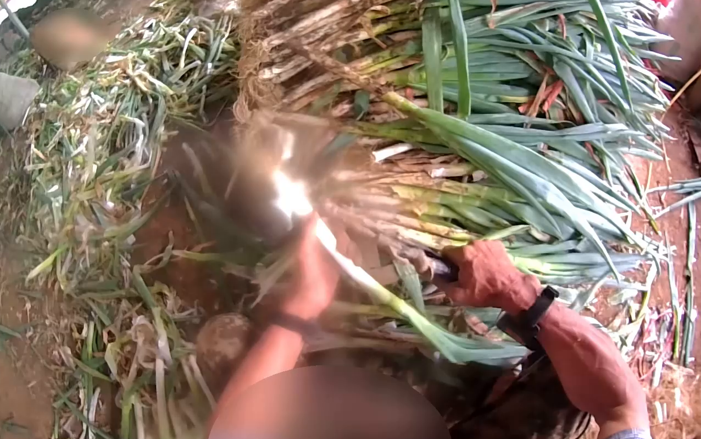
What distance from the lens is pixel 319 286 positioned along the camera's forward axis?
450 mm

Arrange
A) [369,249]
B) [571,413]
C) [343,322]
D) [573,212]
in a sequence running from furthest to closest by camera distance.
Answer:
1. [343,322]
2. [369,249]
3. [573,212]
4. [571,413]

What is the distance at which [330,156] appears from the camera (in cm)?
64.6

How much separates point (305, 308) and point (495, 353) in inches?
15.69

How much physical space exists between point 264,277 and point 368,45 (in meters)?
0.672

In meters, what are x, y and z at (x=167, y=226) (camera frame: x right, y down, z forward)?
(-0.636, 0.031, 1.052)

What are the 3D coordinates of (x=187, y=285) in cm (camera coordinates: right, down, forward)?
(-51.4, 21.5, 96.8)

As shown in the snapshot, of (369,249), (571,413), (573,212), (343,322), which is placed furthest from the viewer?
(343,322)

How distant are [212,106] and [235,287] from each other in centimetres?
78.1

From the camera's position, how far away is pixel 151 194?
3.655 feet

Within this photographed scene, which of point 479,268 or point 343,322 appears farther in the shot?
point 343,322

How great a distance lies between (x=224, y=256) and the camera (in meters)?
1.012

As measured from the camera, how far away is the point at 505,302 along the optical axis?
381 mm

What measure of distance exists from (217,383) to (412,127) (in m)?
0.549

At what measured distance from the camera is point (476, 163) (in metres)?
0.550

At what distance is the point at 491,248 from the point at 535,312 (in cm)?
11.1

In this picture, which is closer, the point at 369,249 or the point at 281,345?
the point at 281,345

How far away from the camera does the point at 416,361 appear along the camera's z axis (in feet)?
2.650

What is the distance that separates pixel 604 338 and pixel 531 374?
125 mm

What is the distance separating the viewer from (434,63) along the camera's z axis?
526mm

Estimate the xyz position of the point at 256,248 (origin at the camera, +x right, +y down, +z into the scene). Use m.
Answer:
(-0.284, 0.091, 0.996)

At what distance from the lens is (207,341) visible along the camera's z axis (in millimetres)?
427
